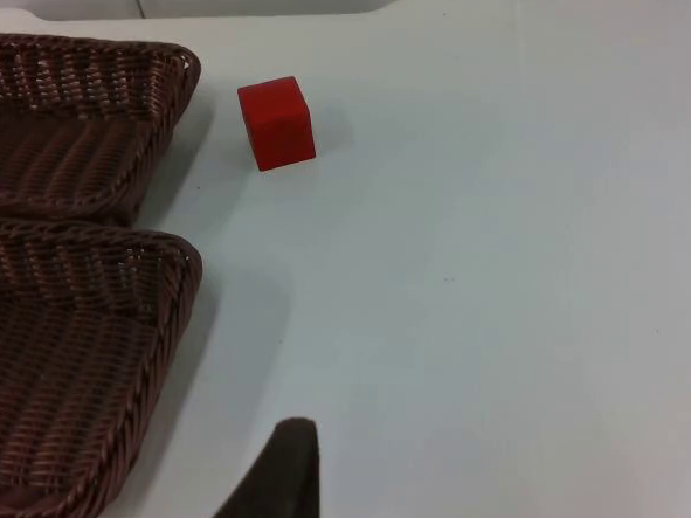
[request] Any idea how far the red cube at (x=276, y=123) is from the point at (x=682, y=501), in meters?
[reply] 0.374 m
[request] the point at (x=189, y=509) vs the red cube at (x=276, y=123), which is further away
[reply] The red cube at (x=276, y=123)
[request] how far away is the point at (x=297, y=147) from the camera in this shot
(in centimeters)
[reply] 57.8 cm
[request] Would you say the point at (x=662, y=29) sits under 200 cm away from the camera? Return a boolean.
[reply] True
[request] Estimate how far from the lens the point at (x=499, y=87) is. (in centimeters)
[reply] 63.1 cm
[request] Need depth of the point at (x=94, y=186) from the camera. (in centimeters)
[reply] 56.4 cm
